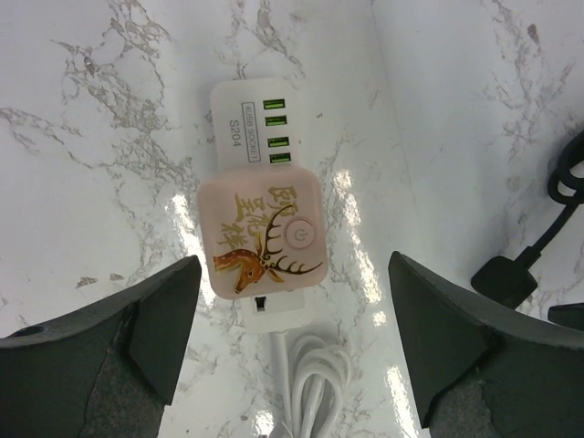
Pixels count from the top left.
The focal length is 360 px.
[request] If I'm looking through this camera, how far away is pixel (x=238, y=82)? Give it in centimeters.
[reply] 22.1 centimeters
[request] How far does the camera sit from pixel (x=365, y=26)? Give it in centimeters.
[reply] 23.4 centimeters
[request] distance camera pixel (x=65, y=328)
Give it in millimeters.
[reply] 75 millimeters
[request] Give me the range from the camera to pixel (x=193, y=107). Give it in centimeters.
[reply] 23.0 centimeters
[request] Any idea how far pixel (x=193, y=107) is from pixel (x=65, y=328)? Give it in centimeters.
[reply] 18.3 centimeters
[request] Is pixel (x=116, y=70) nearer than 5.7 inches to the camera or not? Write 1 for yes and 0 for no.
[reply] 0
